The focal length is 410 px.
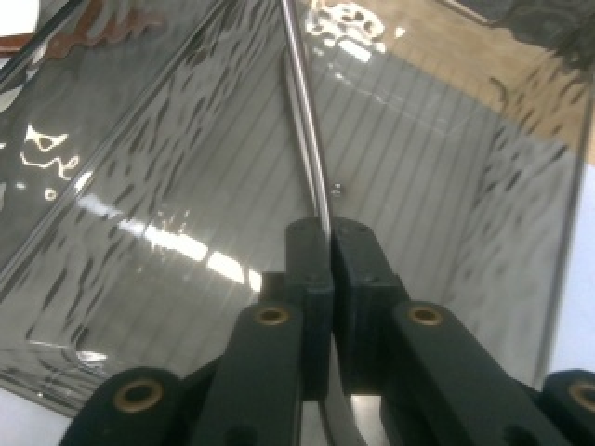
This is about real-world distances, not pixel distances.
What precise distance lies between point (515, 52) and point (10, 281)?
278 millimetres

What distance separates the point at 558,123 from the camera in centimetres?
19.1

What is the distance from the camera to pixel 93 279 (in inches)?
6.17

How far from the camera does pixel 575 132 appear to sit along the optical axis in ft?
0.572

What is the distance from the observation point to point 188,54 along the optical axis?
14.4 centimetres

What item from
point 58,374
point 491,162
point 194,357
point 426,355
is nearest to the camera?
point 426,355

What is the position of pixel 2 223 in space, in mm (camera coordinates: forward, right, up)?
(156, -116, 0)

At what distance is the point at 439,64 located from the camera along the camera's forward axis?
0.262m

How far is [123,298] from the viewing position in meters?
0.179

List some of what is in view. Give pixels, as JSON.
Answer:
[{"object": "thin metal utensil", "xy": [311, 140]}]

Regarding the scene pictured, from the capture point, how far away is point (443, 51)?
0.262 m

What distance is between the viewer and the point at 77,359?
0.164 meters

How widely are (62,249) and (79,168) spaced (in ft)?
0.261

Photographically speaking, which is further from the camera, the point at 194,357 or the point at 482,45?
the point at 482,45

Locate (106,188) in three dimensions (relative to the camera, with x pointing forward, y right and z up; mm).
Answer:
(132, -63, 11)

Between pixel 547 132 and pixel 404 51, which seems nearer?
pixel 547 132

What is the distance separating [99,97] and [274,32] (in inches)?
4.47

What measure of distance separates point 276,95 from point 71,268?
0.470ft
